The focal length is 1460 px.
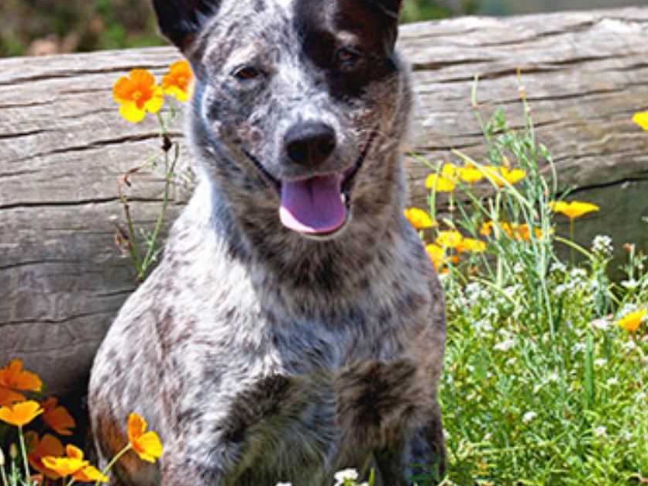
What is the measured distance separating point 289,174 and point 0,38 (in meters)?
8.85

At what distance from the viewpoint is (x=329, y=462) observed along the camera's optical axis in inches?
129

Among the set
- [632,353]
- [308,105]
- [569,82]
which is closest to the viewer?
[308,105]

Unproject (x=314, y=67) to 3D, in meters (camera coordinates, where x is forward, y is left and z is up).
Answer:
(3.18, 0.02, 0.38)

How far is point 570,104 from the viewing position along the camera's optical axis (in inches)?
199

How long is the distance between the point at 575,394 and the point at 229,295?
92 cm

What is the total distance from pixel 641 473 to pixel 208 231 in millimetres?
1150

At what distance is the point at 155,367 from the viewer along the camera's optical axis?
3436 mm

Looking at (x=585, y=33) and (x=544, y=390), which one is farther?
(x=585, y=33)

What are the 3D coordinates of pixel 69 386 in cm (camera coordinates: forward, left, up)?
(401, 70, -40)

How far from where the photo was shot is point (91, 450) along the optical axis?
12.5 ft

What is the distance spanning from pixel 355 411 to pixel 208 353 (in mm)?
356

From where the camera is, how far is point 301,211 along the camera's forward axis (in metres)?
3.14

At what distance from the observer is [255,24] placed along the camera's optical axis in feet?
10.6

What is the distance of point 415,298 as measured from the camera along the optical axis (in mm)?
3310

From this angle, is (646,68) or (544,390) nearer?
(544,390)

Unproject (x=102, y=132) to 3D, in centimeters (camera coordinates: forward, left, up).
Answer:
(420, 64, 32)

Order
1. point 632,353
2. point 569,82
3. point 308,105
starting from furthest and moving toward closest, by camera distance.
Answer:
point 569,82
point 632,353
point 308,105

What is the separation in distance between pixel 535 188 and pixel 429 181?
400 millimetres

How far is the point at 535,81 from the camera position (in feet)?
16.5

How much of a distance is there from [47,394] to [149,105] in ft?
2.75

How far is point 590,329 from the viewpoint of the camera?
3688mm

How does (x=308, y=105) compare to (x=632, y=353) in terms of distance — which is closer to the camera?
(x=308, y=105)
